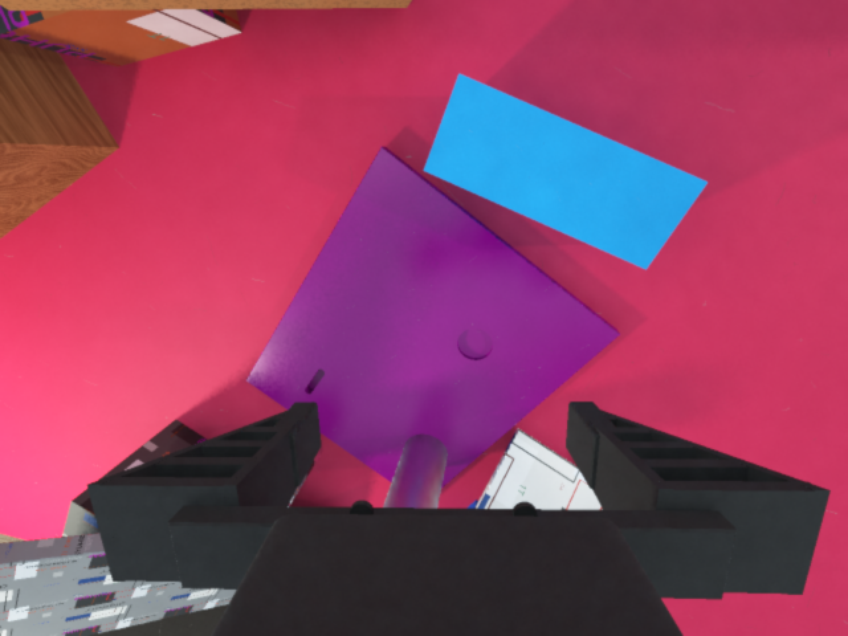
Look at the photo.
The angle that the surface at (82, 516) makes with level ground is 1°.
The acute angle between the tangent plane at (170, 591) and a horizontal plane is 38°.
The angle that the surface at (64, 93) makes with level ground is 90°.
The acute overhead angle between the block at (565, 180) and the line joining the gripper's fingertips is 24°.
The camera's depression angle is 65°.
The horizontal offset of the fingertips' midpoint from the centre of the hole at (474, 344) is 1.8 cm.
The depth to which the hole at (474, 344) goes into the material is 0.3 cm.
